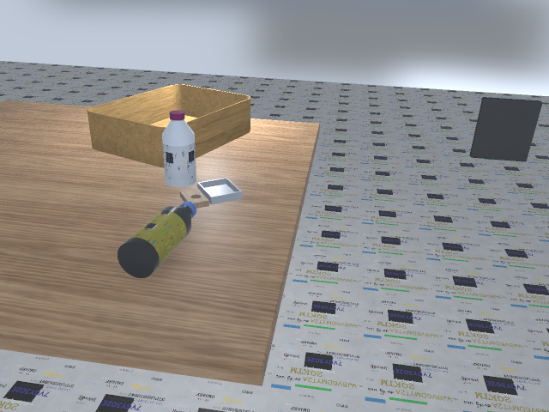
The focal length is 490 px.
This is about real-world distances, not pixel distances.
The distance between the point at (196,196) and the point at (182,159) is 0.089 metres.
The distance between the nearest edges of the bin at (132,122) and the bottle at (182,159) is 0.047 metres.
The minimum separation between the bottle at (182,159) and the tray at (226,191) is 0.027 metres.
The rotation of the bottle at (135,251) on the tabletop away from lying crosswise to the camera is 74 deg.
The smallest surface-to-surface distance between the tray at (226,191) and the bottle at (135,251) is 0.085 metres.
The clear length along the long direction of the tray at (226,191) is 0.070 metres.
